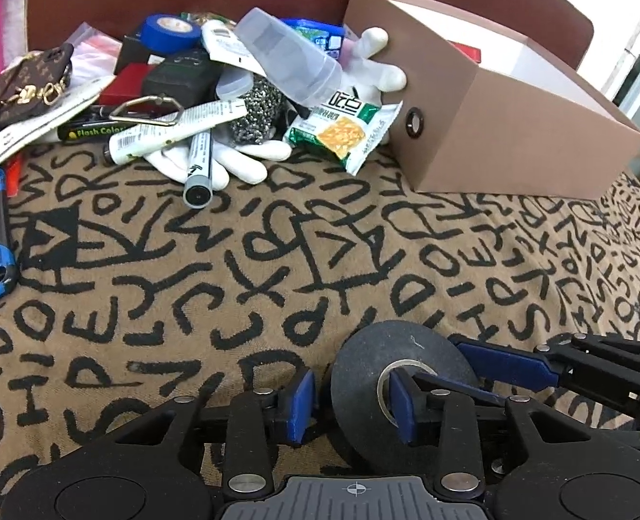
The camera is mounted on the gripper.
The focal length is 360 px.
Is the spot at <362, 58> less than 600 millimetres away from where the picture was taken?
Yes.

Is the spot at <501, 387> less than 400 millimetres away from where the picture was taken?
Yes.

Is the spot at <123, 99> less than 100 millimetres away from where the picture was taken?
No.

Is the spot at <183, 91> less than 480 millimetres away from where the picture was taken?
Yes.

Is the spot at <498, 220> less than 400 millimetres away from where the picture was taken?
Yes.

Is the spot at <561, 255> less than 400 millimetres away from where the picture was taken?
Yes.

